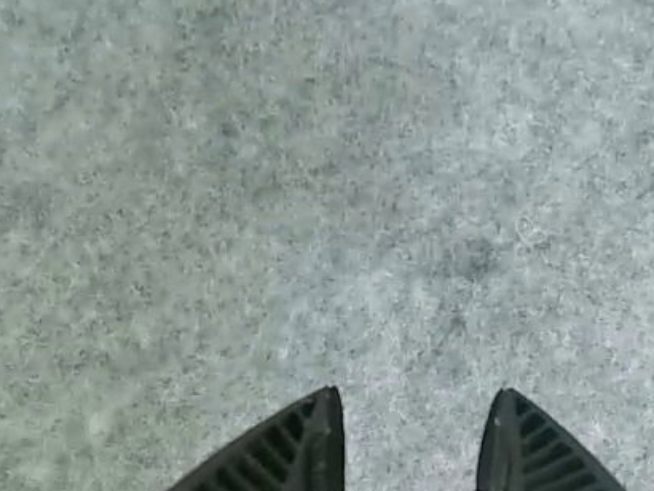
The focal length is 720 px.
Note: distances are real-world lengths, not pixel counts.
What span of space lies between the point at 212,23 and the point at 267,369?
0.10 m

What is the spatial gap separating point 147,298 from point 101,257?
0.054ft

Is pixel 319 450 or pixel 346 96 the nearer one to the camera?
pixel 319 450

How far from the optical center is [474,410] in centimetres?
20.2

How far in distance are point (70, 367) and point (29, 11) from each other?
9.5 cm

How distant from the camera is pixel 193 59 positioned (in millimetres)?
202

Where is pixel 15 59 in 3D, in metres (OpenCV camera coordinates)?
(-0.082, -0.049, 0.202)

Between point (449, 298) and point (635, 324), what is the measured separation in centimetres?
5.5

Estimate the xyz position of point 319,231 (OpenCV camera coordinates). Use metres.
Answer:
(-0.002, -0.004, 0.203)

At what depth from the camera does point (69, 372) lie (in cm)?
20.4

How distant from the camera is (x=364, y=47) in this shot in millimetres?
202

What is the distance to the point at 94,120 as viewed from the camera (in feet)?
0.66

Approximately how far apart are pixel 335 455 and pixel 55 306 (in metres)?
0.11

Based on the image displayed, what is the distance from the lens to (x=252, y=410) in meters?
0.20

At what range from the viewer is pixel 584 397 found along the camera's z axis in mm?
202

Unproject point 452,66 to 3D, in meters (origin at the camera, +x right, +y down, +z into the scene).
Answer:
(0.035, -0.050, 0.202)

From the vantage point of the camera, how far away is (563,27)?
20.2cm

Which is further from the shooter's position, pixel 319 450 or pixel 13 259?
pixel 13 259

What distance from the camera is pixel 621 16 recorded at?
20.2 centimetres

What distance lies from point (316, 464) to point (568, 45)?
5.63 inches
